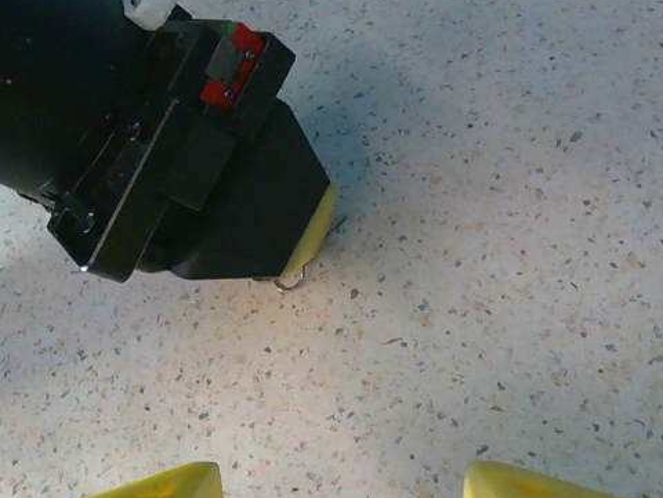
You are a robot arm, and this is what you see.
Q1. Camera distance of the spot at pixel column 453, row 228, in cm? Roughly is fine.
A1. 21

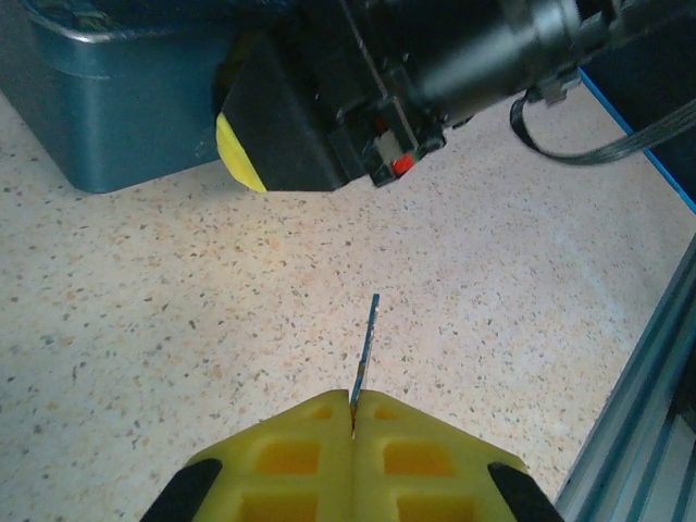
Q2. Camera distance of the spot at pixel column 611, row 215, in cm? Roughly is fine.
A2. 45

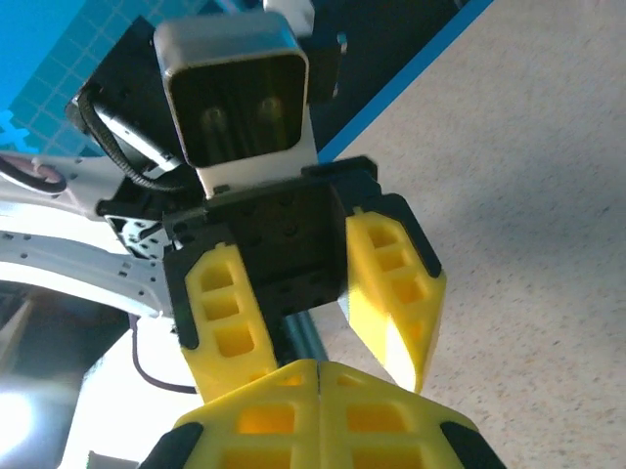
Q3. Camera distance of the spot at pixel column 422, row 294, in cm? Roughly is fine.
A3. 13

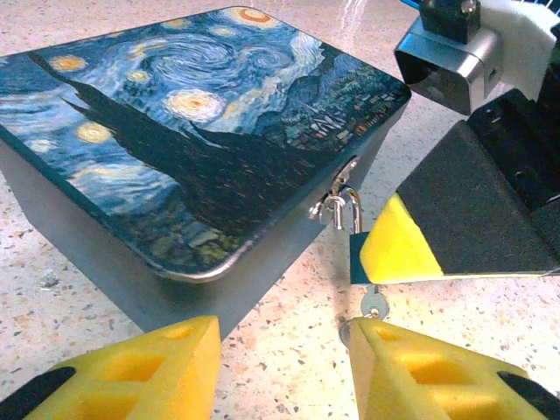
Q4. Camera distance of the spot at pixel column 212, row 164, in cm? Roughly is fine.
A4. 12

